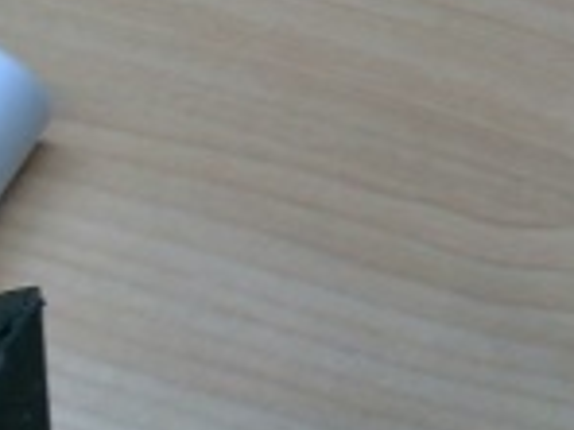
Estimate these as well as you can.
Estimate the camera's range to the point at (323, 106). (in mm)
Approximately 194 millimeters.
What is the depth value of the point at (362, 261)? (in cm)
Roughly 17.0 centimeters from the viewpoint.
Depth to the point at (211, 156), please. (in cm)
The point at (211, 156) sits about 18.5 centimeters away.
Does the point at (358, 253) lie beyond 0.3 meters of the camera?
No
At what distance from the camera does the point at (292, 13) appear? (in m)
It's roughly 0.213 meters from the lens.
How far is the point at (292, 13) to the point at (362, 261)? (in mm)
Around 74 millimeters.
